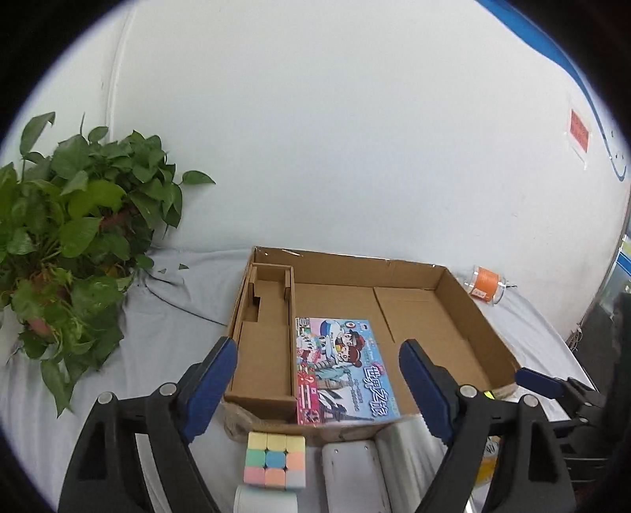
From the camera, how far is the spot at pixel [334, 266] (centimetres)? Approximately 52.2 centimetres.
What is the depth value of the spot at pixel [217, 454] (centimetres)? Approximately 20.7 centimetres.
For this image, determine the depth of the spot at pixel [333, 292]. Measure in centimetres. Approximately 52.3 centimetres.
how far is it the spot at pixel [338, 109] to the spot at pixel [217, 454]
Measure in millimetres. Approximately 657 millimetres.
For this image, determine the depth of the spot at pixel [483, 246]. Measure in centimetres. Approximately 67.9 centimetres.
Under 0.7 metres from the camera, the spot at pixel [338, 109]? Yes.
